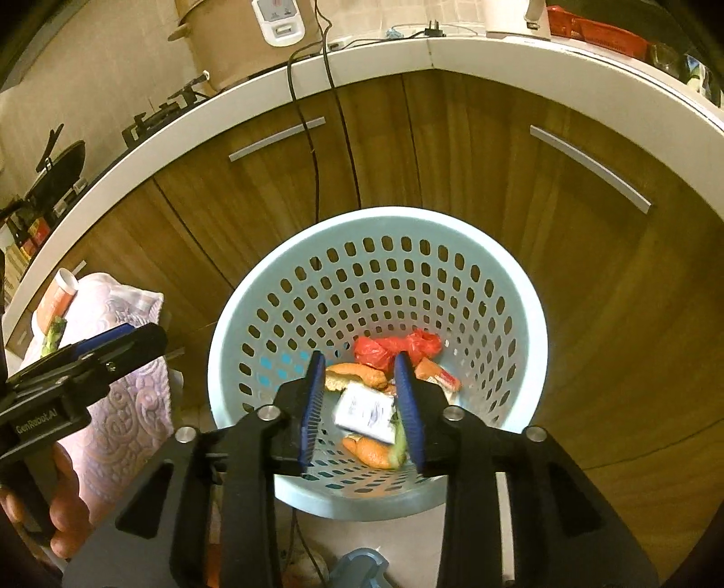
1. What distance separates the wooden cabinets seen at <566, 226> from the camera?
Around 22.5 cm.
2. Which is at less depth: the spot at pixel <382, 98> or the spot at pixel <209, 298>?
The spot at pixel <382, 98>.
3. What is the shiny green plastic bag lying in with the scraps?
The plastic bag is red, not green.
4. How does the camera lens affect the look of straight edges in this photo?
The wide-angle lens makes straight edges, such as the countertop's, look curved.
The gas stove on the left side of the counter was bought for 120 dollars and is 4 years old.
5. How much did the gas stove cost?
120 dollars
6. The spot at pixel <456, 393> — depth?
Around 34.4 cm.
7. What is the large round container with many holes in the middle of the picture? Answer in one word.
Basket
